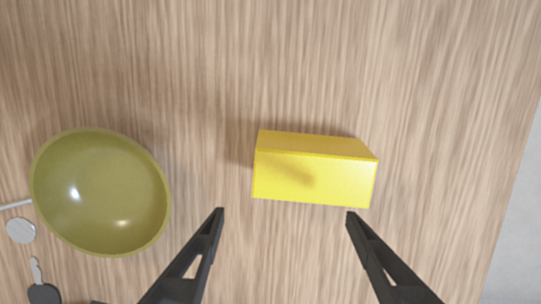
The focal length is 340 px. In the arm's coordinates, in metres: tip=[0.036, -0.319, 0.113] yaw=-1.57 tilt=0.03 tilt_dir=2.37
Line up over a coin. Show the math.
Coin: pixel (21, 230)
Where the gripper would land: (283, 189)
Gap right in the picture ≈ -0.207 m
Gap up in the picture ≈ -0.065 m
Picture right, in the arm's axes = (cos(yaw), sin(yaw)) = (cos(-1.57), sin(-1.57)) = (0.001, -1.000)
Picture up, in the arm's axes = (-sin(yaw), cos(yaw)) = (1.000, 0.001)
Move = gap right × picture right + gap up × picture up = -0.207 × (0.001, -1.000) + (-0.065) × (1.000, 0.001) = (-0.065, 0.207) m
New position = tip + move = (0.036, -0.319) + (-0.065, 0.207) = (-0.029, -0.112) m
Length of the move = √((-0.065)² + 0.207²) = 0.217 m
Lined up before moving (within 0.02 m)? 0.217 ≥ 0.02, so no
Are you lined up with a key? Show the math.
Key: pixel (42, 290)
Where the gripper would land: (283, 189)
Gap right in the picture ≈ -0.199 m
Gap up in the picture ≈ -0.122 m
Picture right, in the arm's axes = (cos(yaw), sin(yaw)) = (cos(-1.57), sin(-1.57)) = (0.001, -1.000)
Picture up, in the arm's axes = (-sin(yaw), cos(yaw)) = (1.000, 0.001)
Move = gap right × picture right + gap up × picture up = -0.199 × (0.001, -1.000) + (-0.122) × (1.000, 0.001) = (-0.122, 0.199) m
New position = tip + move = (0.036, -0.319) + (-0.122, 0.199) = (-0.086, -0.120) m
Length of the move = √((-0.122)² + 0.199²) = 0.233 m
Lined up (within 0.02 m)? 0.233 ≥ 0.02, so no
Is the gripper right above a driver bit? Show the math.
Driver bit: pixel (5, 206)
Where the gripper would land: (283, 189)
Gap right in the picture ≈ -0.214 m
Gap up in the picture ≈ -0.043 m
Picture right, in the arm's axes = (cos(yaw), sin(yaw)) = (cos(-1.57), sin(-1.57)) = (0.001, -1.000)
Picture up, in the arm's axes = (-sin(yaw), cos(yaw)) = (1.000, 0.001)
Move = gap right × picture right + gap up × picture up = -0.214 × (0.001, -1.000) + (-0.043) × (1.000, 0.001) = (-0.043, 0.214) m
New position = tip + move = (0.036, -0.319) + (-0.043, 0.214) = (-0.007, -0.105) m
Length of the move = √((-0.043)² + 0.214²) = 0.218 m
Lined up (within 0.02 m)? 0.218 ≥ 0.02, so no
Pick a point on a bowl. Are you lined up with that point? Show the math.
Bowl: pixel (99, 192)
Where the gripper would land: (283, 189)
Gap right in the picture ≈ -0.137 m
Gap up in the picture ≈ -0.027 m
Picture right, in the arm's axes = (cos(yaw), sin(yaw)) = (cos(-1.57), sin(-1.57)) = (0.001, -1.000)
Picture up, in the arm's axes = (-sin(yaw), cos(yaw)) = (1.000, 0.001)
Move = gap right × picture right + gap up × picture up = -0.137 × (0.001, -1.000) + (-0.027) × (1.000, 0.001) = (-0.027, 0.137) m
New position = tip + move = (0.036, -0.319) + (-0.027, 0.137) = (0.009, -0.182) m
Length of the move = √((-0.027)² + 0.137²) = 0.140 m
Lined up (within 0.02 m)? 0.140 ≥ 0.02, so no
